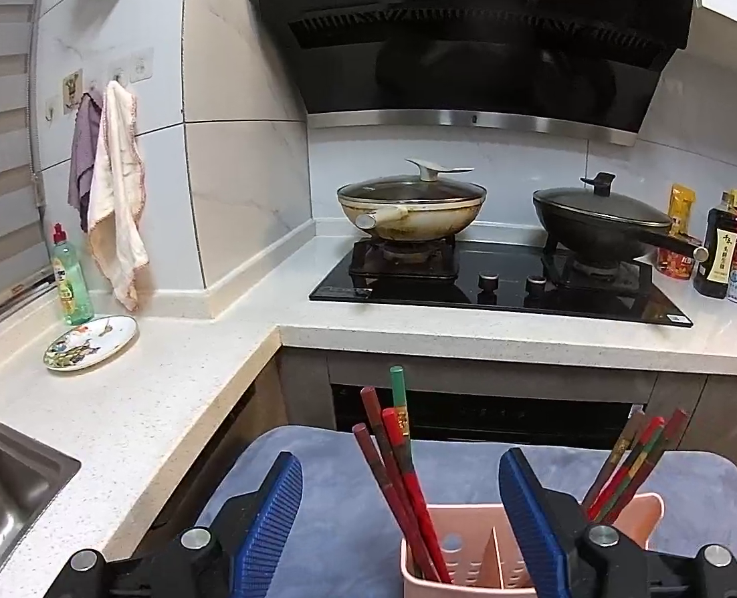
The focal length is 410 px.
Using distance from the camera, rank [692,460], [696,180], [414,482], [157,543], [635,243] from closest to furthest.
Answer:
[414,482], [157,543], [692,460], [635,243], [696,180]

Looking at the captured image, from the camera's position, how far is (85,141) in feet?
1.95

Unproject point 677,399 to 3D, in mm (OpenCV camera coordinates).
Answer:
(573, 172, 589)

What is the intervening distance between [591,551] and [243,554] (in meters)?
0.07

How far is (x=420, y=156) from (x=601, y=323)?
2.231 feet

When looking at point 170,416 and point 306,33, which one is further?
point 306,33

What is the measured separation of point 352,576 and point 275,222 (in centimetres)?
82.9

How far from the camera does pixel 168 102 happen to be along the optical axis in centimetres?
58.3

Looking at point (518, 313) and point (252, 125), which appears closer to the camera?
point (518, 313)

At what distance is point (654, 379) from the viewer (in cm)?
58.9

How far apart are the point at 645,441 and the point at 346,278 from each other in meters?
0.70

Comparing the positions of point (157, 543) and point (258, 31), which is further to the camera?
point (258, 31)

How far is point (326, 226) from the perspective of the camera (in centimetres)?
123.0

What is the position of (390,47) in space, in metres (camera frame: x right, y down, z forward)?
(0.041, -0.598, 0.843)

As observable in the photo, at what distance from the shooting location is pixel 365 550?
346mm

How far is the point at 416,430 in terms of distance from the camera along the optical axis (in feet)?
2.40

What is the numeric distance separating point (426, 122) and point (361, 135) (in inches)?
7.70

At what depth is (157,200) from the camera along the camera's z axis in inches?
25.82

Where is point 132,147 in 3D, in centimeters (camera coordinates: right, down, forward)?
(-42.2, -28.0, 61.4)

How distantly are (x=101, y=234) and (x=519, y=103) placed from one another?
967mm

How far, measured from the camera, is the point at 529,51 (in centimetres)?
77.9

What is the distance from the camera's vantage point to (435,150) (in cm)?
108.1

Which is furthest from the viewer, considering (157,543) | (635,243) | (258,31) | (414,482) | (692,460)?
(258,31)
